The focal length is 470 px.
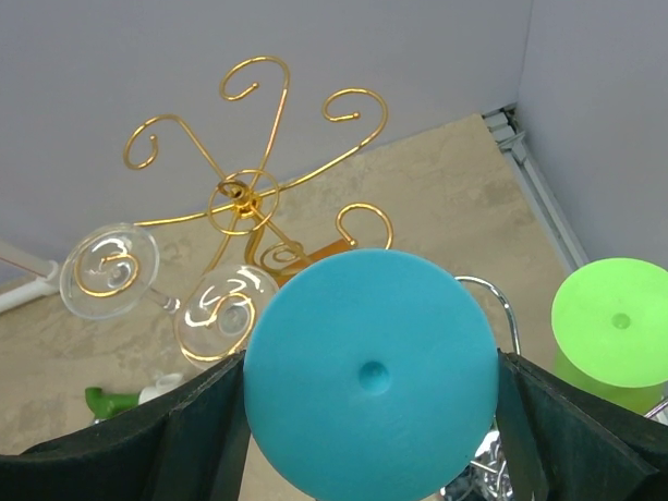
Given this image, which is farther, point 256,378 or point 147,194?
point 147,194

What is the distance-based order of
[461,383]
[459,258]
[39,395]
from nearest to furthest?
1. [461,383]
2. [459,258]
3. [39,395]

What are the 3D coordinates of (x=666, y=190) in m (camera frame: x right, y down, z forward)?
(0.324, -0.060, 0.429)

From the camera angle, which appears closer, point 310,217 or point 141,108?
point 141,108

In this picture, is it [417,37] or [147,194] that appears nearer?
[417,37]

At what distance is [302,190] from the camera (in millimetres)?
752

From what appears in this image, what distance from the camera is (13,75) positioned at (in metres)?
0.533

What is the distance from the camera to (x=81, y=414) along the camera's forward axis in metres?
0.682

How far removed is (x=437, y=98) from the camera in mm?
692

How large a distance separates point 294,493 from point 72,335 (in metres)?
0.417

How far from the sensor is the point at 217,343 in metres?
0.294

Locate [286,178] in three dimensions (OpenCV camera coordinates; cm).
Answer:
(-7.4, -11.5, 77.0)

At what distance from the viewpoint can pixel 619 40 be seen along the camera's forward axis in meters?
0.433

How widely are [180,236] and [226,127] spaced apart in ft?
0.680

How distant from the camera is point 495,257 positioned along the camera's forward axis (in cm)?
62.7

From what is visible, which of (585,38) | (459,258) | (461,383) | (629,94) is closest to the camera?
(461,383)

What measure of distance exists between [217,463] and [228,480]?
1.0cm

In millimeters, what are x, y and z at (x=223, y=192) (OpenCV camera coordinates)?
(-78, -42, 352)

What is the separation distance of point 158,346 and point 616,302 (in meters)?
0.613

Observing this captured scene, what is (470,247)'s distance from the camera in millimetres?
642

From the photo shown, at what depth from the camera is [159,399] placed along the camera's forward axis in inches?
4.07

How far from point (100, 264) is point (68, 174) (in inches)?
15.56

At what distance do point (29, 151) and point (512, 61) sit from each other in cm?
64.9
